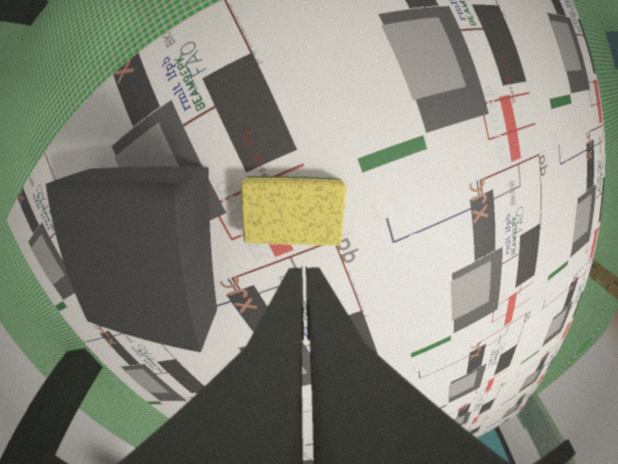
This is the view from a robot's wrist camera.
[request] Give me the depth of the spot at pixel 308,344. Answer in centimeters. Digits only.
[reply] 30.2
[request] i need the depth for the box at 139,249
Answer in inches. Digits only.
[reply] 6.4
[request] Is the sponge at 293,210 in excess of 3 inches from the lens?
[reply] Yes.
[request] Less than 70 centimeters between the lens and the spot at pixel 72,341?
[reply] No.
